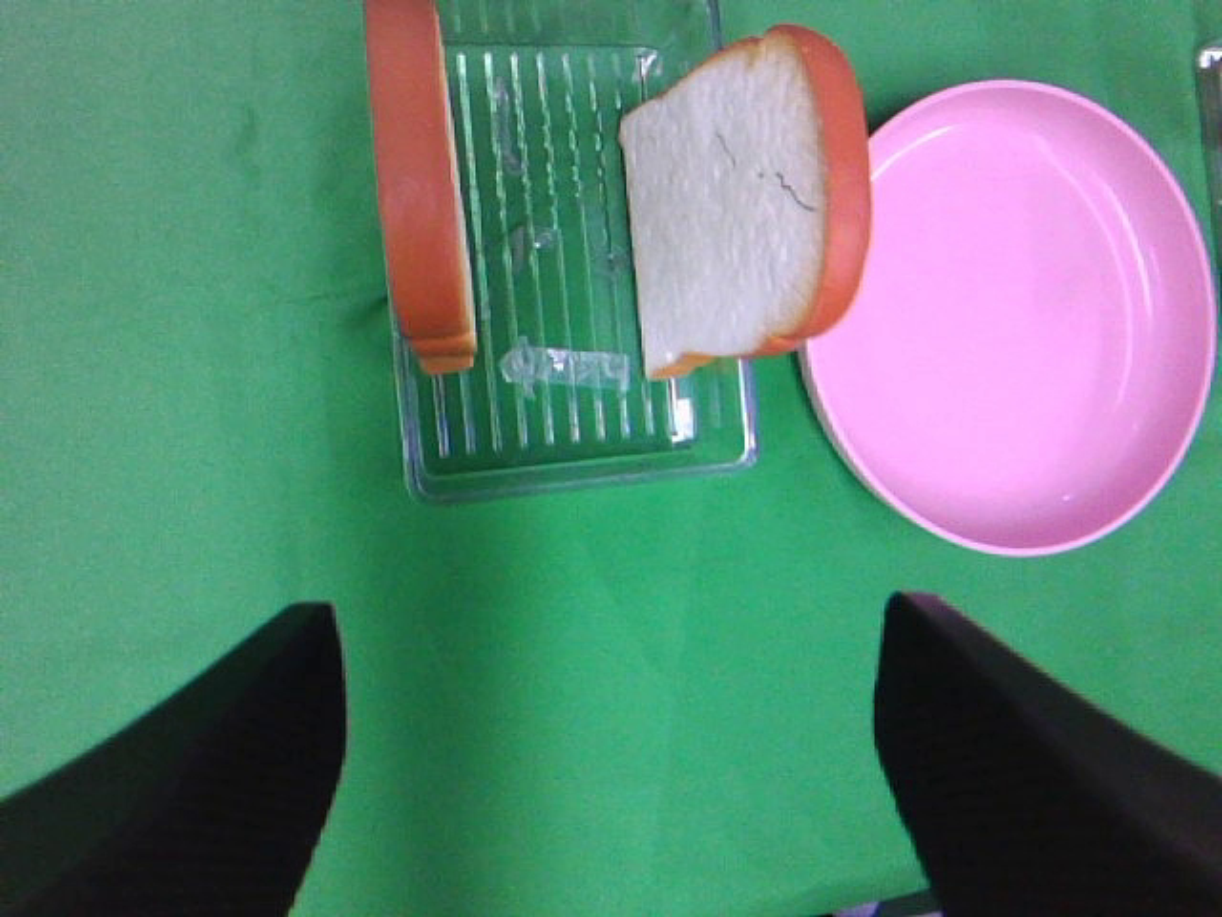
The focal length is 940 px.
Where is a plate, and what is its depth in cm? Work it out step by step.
Position in the image: (1007, 383)
Edges: (951, 539), (1092, 102)
Size in the image = sqrt((1092 - 951)^2 + (539 - 102)^2) = 459 px
Actual size ≈ 20.5 cm
Depth = focal length * actual size / size in the image = 940 * 20.5 / 459 = 42.0 cm
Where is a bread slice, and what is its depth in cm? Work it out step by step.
Position in the image: (745, 161)
Edges: (734, 44), (766, 352)
Size in the image = sqrt((766 - 734)^2 + (352 - 44)^2) = 310 px
Actual size ≈ 10.2 cm
Depth = focal length * actual size / size in the image = 940 * 10.2 / 310 = 30.9 cm
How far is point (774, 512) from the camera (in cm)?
41.9
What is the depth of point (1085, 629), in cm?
46.3
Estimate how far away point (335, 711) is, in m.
0.116
